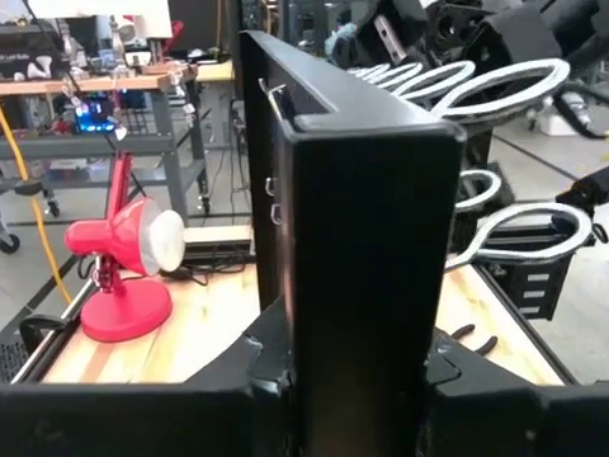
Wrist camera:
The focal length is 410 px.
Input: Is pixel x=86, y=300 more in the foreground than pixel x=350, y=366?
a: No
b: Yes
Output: a
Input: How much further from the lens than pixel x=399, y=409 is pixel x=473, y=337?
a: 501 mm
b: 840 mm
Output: a
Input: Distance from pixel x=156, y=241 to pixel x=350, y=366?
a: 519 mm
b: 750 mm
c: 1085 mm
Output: a
